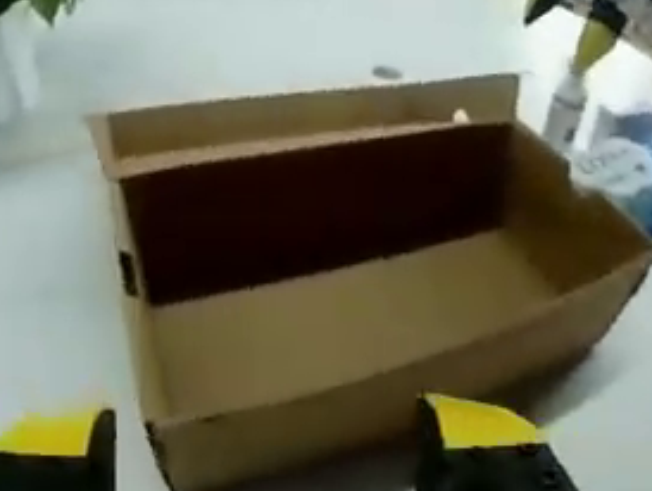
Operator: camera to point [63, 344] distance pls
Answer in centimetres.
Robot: Depth: 27.5 centimetres.
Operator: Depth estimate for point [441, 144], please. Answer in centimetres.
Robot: Point [441, 144] sits about 33.7 centimetres away.
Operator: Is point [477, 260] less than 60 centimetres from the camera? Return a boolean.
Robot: true
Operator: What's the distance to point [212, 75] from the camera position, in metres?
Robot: It's roughly 0.555 metres from the lens.
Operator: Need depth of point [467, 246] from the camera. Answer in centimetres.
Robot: Point [467, 246] sits about 38.0 centimetres away.
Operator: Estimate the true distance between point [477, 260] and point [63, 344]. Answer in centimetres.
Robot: 29.2 centimetres
